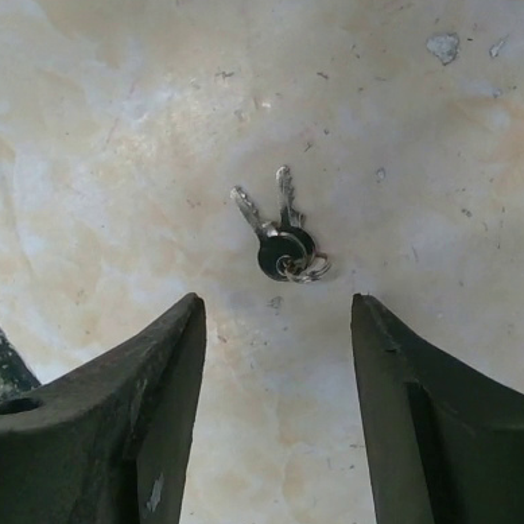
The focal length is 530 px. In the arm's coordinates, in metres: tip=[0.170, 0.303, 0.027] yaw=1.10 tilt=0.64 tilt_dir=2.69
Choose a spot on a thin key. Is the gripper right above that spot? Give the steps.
Thin key: at (290, 217)
Going straight down, the gripper lands at: (283, 283)
Gap right in the image ≈ 0.002 m
Gap up in the image ≈ 0.021 m
Image right, in the arm's axes = (cos(yaw), sin(yaw)) = (cos(1.10), sin(1.10)) = (0.454, 0.891)
Image up, in the arm's axes = (-sin(yaw), cos(yaw)) = (-0.891, 0.454)
Move = gap right × image right + gap up × image up = 0.002 × (0.454, 0.891) + 0.021 × (-0.891, 0.454) = (-0.018, 0.011) m
Goal = tip + move = (0.170, 0.303) + (-0.018, 0.011) = (0.152, 0.314) m
Length of the move = √((-0.018)² + 0.011²) = 0.021 m
Lined up (within 0.02 m)? 0.021 ≥ 0.02, so no
